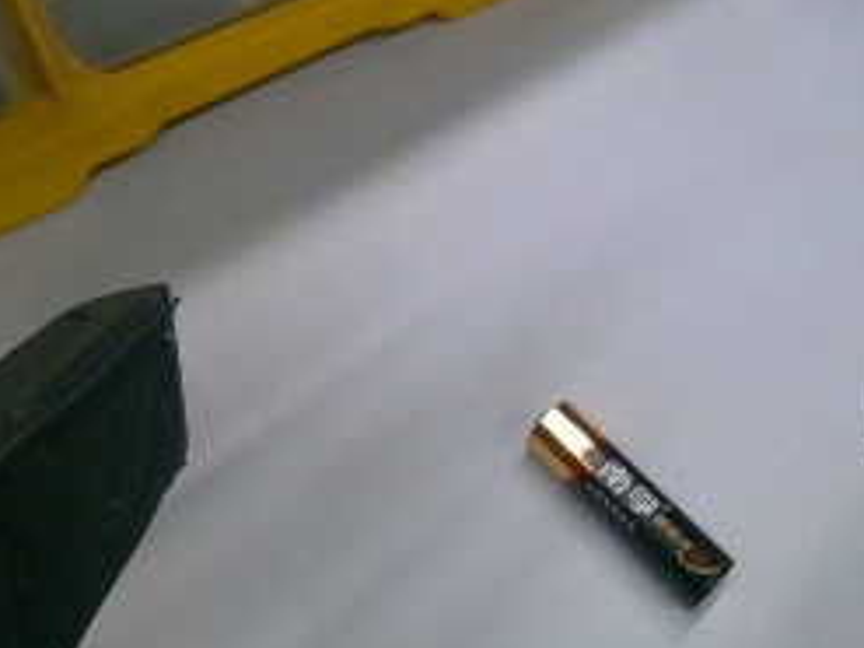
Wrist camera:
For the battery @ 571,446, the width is 1.2 centimeters.
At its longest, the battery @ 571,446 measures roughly 5.0 centimeters.
